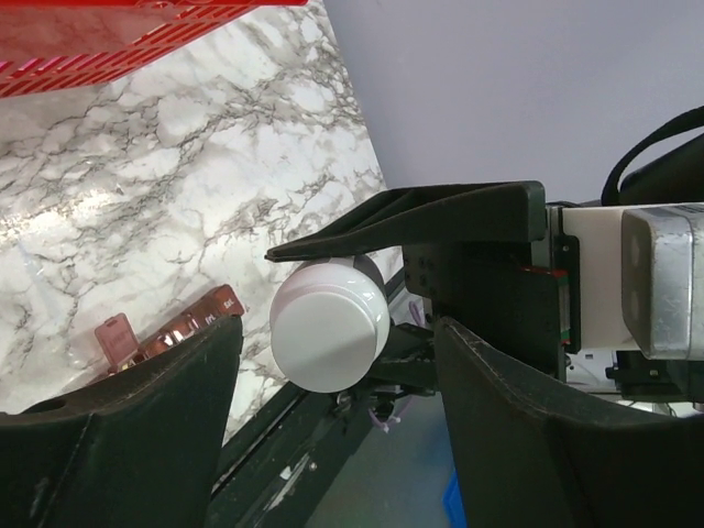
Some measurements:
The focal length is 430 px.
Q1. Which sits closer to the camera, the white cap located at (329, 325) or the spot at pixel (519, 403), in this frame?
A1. the spot at pixel (519, 403)

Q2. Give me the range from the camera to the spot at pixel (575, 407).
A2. 7.0 centimeters

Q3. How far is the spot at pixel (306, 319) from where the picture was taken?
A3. 15.5 centimeters

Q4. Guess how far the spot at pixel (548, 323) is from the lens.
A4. 17.2 centimeters

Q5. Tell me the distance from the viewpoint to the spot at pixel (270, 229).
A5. 55.3 centimeters

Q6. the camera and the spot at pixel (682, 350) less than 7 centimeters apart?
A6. no

